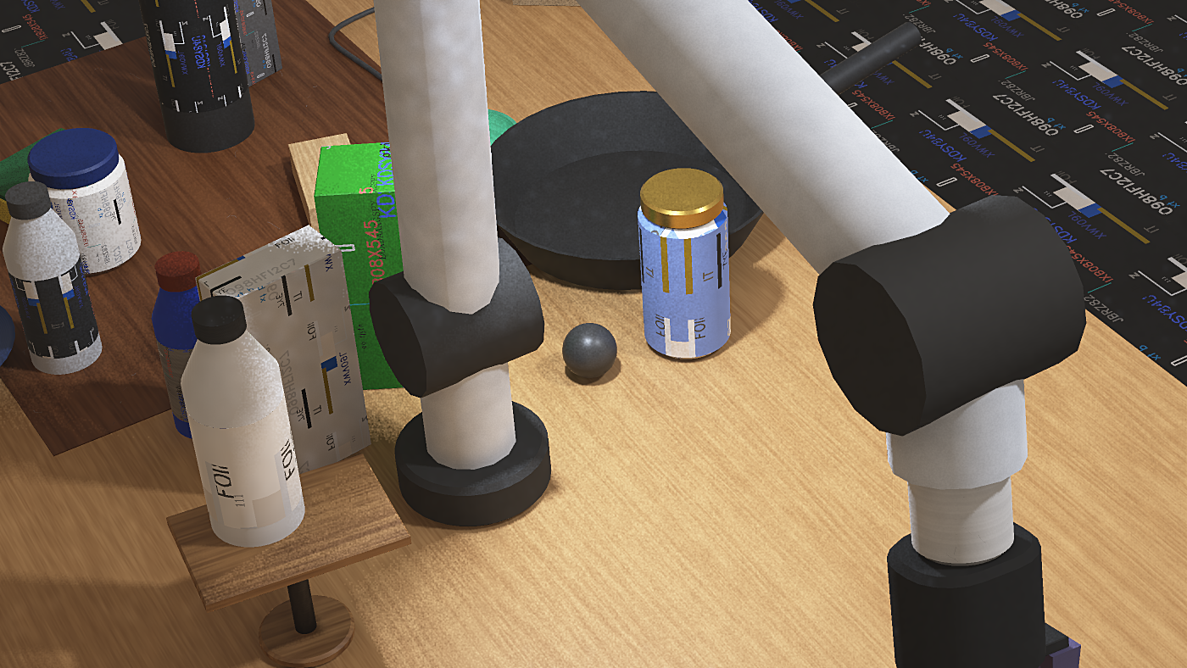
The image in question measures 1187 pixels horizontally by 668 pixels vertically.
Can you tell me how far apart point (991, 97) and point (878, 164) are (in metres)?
2.422

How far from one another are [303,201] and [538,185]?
0.190 meters

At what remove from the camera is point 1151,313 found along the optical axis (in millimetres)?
2907

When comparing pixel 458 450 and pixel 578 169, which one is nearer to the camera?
pixel 458 450

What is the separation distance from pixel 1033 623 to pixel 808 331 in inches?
25.73

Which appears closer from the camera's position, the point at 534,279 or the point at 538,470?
the point at 538,470

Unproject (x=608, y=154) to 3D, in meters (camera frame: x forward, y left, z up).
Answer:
(1.850, -0.012, 0.148)

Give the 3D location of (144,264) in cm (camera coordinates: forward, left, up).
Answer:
(177.0, 35.4, 5.5)

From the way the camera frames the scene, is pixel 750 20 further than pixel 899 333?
Yes

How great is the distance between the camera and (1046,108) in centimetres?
331.4

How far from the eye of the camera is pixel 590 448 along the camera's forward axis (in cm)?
156.1

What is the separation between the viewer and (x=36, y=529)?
60.14 inches

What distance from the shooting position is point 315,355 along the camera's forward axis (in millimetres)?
1505

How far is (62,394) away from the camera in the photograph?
1643mm

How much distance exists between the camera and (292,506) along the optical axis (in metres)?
1.360

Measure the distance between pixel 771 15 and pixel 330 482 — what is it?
2.301 meters

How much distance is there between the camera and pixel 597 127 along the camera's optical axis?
6.064 feet

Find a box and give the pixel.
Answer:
[303, 338]
